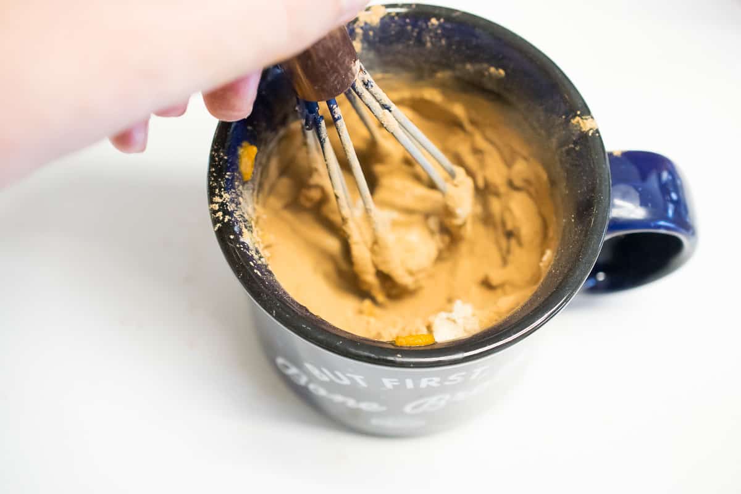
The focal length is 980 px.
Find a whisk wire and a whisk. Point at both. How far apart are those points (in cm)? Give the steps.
Whisk wire: pixel (404, 121), depth ≈ 24.0 cm
Whisk: pixel (359, 89), depth ≈ 22.7 cm
Difference in the image plane ≈ 1.2 cm
Depth difference = 24.0 − 22.7 = 1.3 cm
Distance = √(difference in the image plane² + depth difference²) = √(1.2² + 1.3²) = 1.8 cm
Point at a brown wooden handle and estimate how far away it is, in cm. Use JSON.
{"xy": [323, 67], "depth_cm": 20.7}
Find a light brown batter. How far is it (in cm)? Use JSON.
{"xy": [416, 222], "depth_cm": 26.6}
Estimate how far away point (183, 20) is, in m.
0.163
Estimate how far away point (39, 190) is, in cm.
29.7
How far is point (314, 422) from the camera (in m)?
0.268
